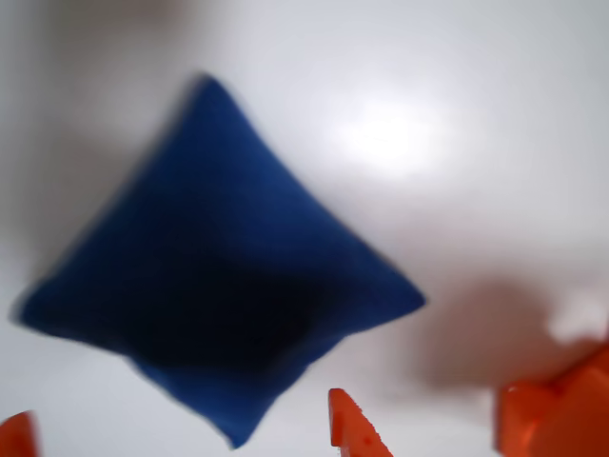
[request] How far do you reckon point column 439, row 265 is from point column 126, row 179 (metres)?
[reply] My estimate is 0.103 metres.
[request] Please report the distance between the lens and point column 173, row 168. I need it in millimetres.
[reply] Somewhere near 101 millimetres.
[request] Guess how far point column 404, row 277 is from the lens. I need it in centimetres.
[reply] Around 10.9 centimetres.
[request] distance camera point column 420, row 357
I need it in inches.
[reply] 4.8 inches.
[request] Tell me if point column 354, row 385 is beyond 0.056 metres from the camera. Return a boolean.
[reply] true
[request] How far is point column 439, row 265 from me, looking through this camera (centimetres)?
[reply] I'd estimate 10.7 centimetres.
